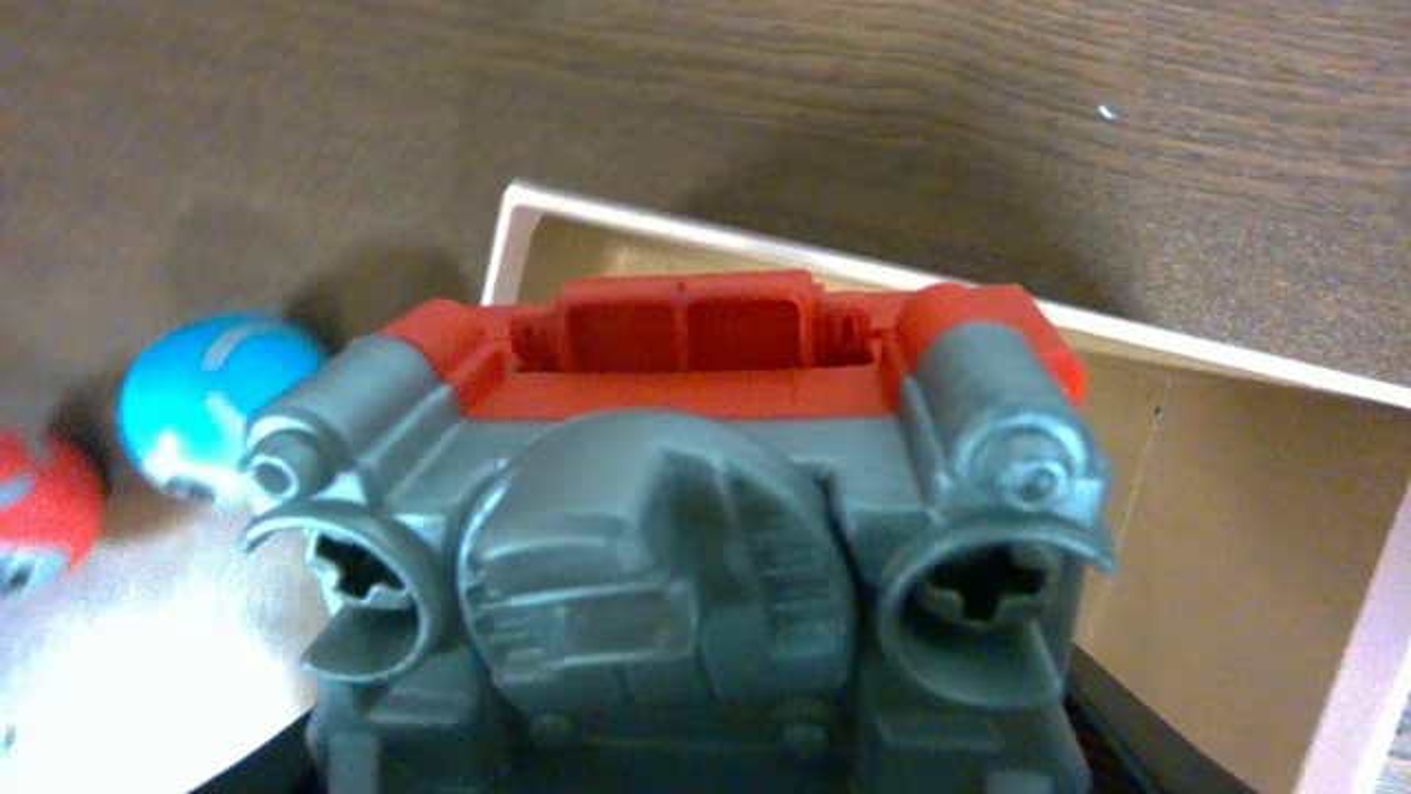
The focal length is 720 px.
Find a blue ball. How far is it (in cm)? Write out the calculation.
Position in the image: (232, 360)
Opposite edges: (152, 484), (257, 316)
Size in pixels = √((257 − 152)² + (484 − 316)²) = 198 px
Physical size ≈ 5.8 cm
Depth = focal length × physical size ÷ size in pixels = 720 × 5.8 ÷ 198 = 21.1 cm
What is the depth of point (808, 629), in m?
0.065
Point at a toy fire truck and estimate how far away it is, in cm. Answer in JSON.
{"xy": [693, 506], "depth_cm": 6.2}
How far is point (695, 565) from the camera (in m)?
0.064
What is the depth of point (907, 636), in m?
0.064
